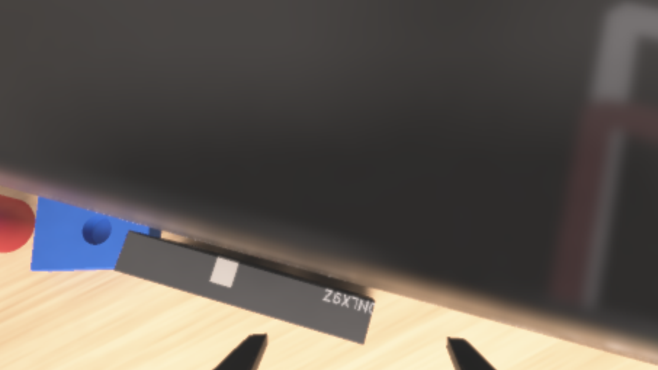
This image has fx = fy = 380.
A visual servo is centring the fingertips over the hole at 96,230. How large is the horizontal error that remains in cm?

15 cm

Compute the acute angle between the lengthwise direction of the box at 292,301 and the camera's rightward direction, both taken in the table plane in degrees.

17 deg

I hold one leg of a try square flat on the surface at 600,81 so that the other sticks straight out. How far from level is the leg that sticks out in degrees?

90 deg

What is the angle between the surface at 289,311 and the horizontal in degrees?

0 deg

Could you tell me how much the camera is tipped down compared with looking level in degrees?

74 deg

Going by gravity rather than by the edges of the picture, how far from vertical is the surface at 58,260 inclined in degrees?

90 deg

